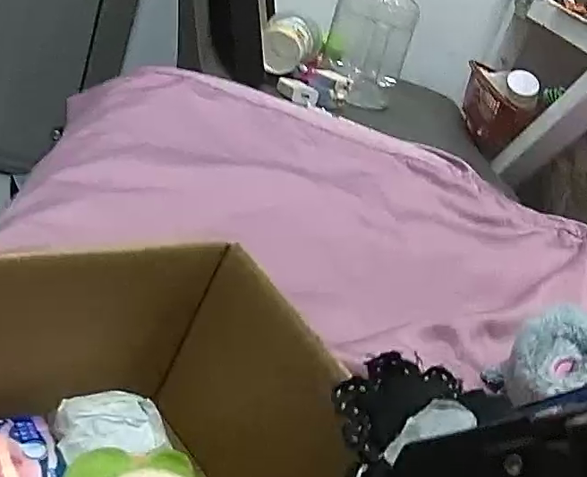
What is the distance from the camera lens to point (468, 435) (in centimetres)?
14.6

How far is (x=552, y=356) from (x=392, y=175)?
0.867ft

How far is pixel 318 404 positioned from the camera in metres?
0.227

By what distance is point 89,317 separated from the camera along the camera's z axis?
9.38 inches

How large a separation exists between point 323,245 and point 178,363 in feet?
0.693

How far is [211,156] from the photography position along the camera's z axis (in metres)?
0.522

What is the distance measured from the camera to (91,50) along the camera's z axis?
1.190 metres

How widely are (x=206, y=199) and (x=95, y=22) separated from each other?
84.9 centimetres

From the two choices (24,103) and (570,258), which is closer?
(570,258)

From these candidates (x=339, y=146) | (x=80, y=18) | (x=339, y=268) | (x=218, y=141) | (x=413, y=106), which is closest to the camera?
(x=339, y=268)

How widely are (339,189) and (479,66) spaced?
0.619 metres

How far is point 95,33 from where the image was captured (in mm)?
1174

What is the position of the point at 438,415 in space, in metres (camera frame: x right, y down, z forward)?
(0.041, 0.046, 0.176)

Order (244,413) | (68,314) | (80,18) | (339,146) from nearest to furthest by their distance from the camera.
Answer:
1. (68,314)
2. (244,413)
3. (339,146)
4. (80,18)

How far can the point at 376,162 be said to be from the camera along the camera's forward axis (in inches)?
24.52

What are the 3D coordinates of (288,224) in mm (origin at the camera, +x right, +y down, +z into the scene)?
(-3, -10, 476)

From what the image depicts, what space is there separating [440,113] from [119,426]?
0.934m

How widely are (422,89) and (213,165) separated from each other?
746 mm

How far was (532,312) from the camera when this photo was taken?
503 millimetres

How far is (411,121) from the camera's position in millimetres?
986

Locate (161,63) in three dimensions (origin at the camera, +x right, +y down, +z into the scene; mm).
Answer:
(-231, -332, 1207)

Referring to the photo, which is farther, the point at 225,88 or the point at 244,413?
the point at 225,88

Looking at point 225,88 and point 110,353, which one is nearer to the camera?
point 110,353
